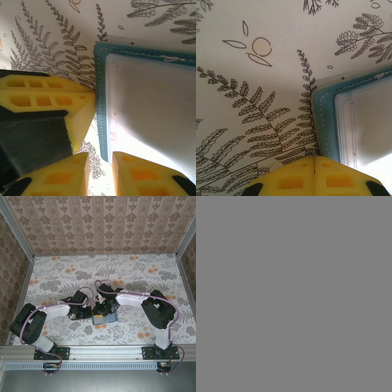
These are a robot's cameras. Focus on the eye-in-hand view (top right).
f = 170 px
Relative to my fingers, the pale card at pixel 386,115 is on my right.
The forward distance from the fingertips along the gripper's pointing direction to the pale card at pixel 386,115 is 19mm.
